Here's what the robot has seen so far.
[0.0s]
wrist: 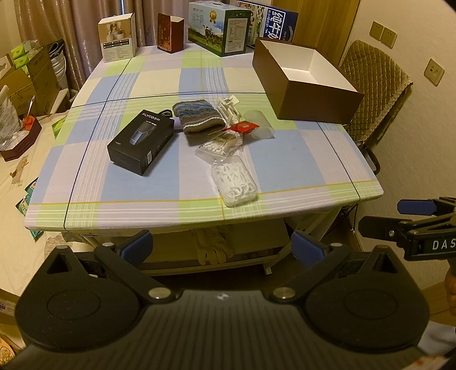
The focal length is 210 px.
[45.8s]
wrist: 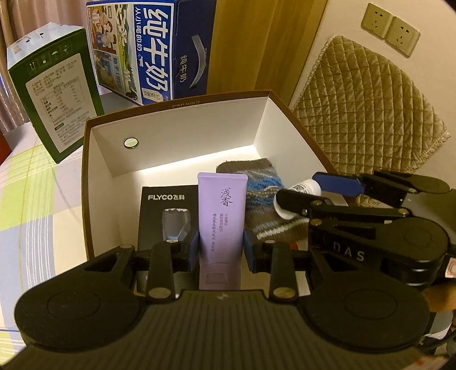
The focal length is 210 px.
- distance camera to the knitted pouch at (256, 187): 11 inches
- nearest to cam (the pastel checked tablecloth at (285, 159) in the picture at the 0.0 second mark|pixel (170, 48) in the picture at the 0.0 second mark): the pastel checked tablecloth at (285, 159) in the picture at the 0.0 second mark
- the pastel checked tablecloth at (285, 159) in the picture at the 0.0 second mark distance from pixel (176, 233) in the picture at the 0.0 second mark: 18 inches
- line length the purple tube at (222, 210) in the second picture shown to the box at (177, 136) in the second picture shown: 7 inches
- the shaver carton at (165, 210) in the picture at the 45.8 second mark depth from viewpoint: 9 inches
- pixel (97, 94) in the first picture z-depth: 21 inches
